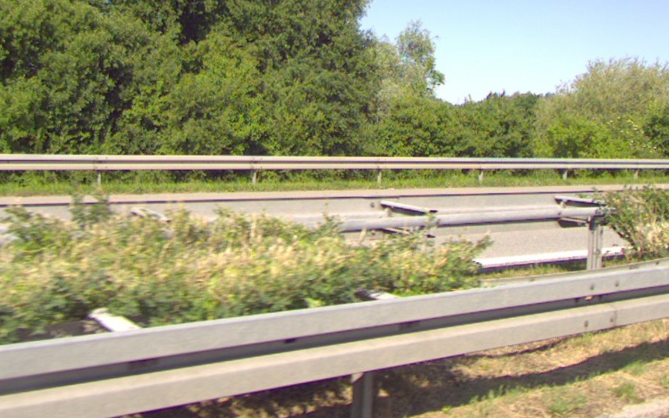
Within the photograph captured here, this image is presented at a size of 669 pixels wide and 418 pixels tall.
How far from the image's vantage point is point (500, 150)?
23.9 metres

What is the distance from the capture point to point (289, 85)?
825 inches

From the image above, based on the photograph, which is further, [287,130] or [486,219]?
[287,130]

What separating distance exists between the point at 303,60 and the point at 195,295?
20.1m

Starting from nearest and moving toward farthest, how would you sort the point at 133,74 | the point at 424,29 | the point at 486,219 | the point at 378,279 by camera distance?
the point at 378,279 → the point at 486,219 → the point at 133,74 → the point at 424,29

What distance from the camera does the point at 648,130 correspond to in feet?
130

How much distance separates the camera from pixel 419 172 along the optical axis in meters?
21.7

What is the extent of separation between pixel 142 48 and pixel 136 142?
2.55 metres

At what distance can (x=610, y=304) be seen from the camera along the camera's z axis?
14.8ft

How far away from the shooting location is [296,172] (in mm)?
21249

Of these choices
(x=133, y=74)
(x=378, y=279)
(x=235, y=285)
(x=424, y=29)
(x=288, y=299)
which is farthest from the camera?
(x=424, y=29)

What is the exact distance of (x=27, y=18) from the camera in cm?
1717

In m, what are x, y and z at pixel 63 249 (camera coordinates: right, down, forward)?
(-1.28, 0.19, 3.48)

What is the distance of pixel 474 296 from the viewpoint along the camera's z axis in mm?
3800

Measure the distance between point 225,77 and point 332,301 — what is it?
17321mm

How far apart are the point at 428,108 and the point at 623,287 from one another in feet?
71.0

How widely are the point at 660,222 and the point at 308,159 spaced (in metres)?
13.3

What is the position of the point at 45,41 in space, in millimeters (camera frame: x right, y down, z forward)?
(-7180, -3973, 17793)

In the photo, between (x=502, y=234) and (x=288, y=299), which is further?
(x=502, y=234)

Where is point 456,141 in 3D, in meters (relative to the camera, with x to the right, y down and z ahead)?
(4.11, -2.29, 27.06)

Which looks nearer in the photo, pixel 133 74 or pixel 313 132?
pixel 133 74

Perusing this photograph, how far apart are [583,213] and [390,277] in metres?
3.38

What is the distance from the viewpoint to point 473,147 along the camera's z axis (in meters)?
27.8
